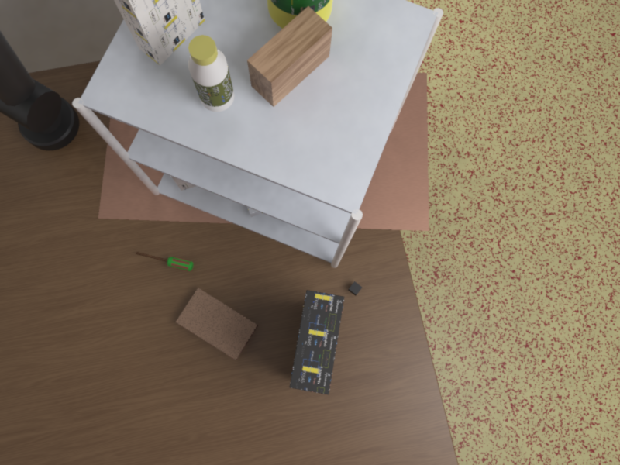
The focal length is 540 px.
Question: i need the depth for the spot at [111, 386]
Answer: 1006 millimetres

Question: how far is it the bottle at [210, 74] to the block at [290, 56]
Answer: 101 millimetres

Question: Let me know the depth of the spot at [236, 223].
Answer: 1070 millimetres

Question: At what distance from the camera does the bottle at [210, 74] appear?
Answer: 611 millimetres

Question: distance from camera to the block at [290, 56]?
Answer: 645 millimetres

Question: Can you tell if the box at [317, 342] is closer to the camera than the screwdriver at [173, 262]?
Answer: yes

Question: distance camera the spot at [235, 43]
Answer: 719 millimetres

